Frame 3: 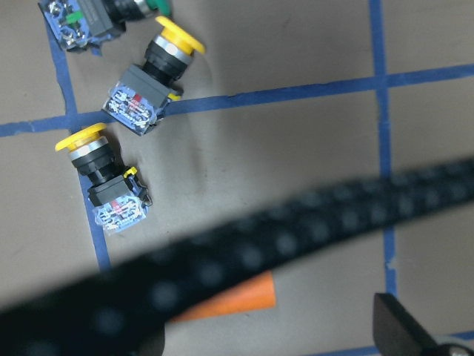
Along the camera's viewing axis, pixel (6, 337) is 6.5 inches out.
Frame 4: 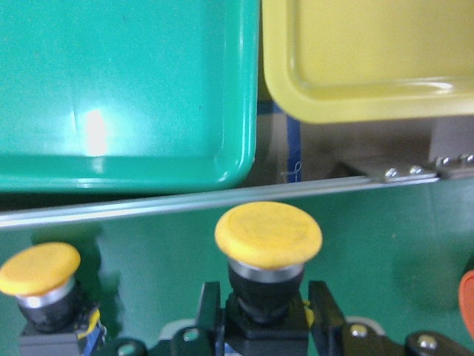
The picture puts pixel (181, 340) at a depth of 4.1 inches.
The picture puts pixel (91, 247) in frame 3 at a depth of 11.2 inches.
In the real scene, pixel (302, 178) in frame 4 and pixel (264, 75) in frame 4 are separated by 3.4 inches, point to point.
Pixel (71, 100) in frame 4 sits 9.4 inches from the camera.
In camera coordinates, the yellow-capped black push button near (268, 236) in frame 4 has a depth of 4.6 inches.
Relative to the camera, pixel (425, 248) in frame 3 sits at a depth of 11.7 inches.
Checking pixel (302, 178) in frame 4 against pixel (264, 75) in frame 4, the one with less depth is pixel (264, 75) in frame 4.
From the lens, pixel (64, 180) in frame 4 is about 9.0 inches away.
